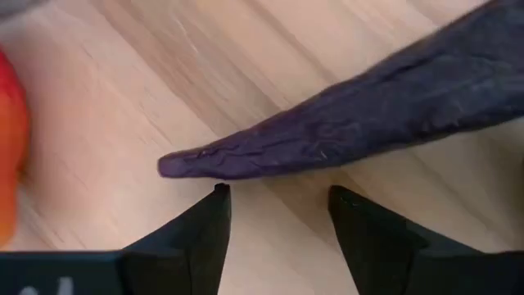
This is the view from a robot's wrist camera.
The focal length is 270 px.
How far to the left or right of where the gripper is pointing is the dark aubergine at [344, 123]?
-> Right 1.7 cm
